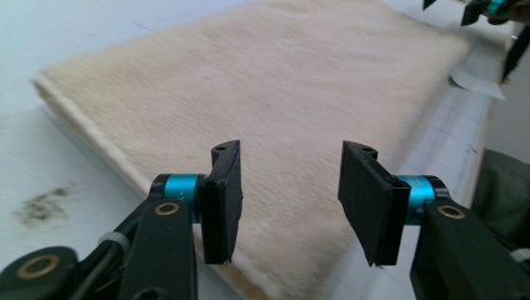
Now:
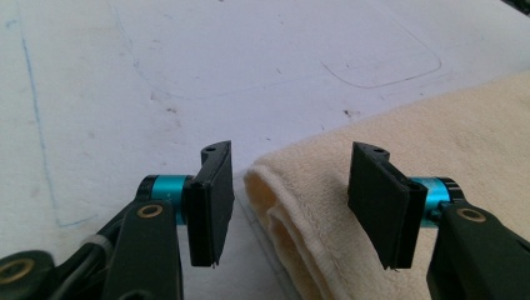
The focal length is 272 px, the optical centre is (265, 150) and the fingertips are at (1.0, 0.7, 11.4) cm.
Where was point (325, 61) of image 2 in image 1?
[138, 20]
